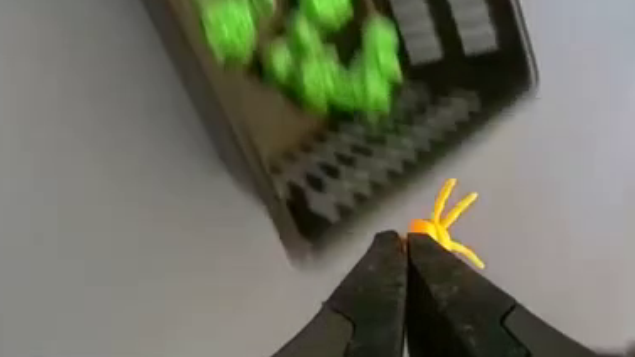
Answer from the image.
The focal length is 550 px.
Is it the case that the spot at (251, 98) lies farther from the camera than the spot at (61, 101)? (yes/no)
yes
How much distance separates the camera from the spot at (325, 19)? Round it.
approx. 19 cm
Check: the spot at (553, 172) nearer than 68 cm to camera? (yes/no)
yes
Which one is closer up, the spot at (499, 76) or the spot at (314, 196)?
the spot at (314, 196)
From the camera, how far is the spot at (307, 76)? Round it.
approx. 19 cm
how far is the spot at (307, 76) from the spot at (499, 76) in real life
Round it.
approx. 7 cm
